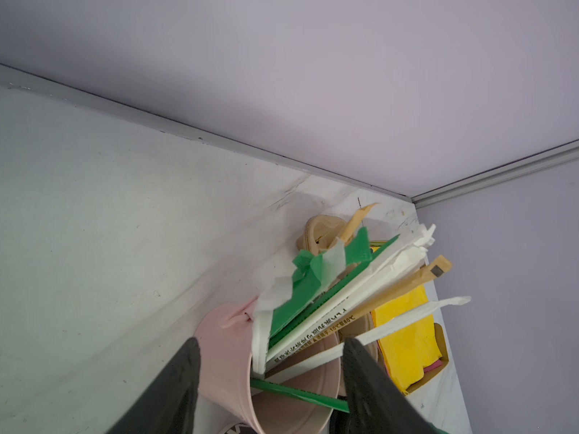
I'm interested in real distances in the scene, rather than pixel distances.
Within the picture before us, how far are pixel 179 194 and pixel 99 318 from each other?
0.14 m

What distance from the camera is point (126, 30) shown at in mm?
206

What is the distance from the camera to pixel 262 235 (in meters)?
0.34

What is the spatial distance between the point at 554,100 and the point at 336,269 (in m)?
0.51

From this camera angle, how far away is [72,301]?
194mm

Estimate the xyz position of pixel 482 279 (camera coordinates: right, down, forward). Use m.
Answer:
(0.480, 0.145, 0.640)

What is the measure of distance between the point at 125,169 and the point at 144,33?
0.12 metres

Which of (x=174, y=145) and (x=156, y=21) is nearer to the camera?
(x=156, y=21)

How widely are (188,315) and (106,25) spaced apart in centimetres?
26.1

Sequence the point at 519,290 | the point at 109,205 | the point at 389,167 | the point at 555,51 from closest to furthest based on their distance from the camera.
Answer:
the point at 109,205, the point at 555,51, the point at 389,167, the point at 519,290

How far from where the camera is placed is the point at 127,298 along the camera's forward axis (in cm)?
22.0

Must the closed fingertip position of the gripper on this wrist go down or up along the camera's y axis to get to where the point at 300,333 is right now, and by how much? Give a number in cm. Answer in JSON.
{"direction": "down", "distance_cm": 3.7}

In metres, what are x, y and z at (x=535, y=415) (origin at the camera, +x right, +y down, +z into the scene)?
(0.521, 0.393, 0.555)

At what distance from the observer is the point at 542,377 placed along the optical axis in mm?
551

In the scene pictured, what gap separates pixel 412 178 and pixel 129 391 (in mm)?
643

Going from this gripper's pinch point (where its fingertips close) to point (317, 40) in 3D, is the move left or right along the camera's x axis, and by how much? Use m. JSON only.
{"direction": "right", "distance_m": 0.032}

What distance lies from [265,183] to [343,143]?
15.8 cm

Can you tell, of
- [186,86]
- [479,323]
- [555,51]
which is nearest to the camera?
[186,86]

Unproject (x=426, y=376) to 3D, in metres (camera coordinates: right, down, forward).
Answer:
(0.224, 0.246, 0.420)

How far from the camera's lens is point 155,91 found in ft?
0.88

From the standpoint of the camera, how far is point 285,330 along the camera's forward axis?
19.6cm

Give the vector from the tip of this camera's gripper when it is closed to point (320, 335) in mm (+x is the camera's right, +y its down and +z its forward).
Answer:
(31, 45, 114)

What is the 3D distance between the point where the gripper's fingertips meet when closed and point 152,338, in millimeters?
189

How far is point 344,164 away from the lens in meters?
0.50

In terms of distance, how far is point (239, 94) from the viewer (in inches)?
11.47

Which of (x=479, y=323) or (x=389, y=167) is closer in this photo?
(x=389, y=167)

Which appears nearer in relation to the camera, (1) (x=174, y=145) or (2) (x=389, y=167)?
(1) (x=174, y=145)
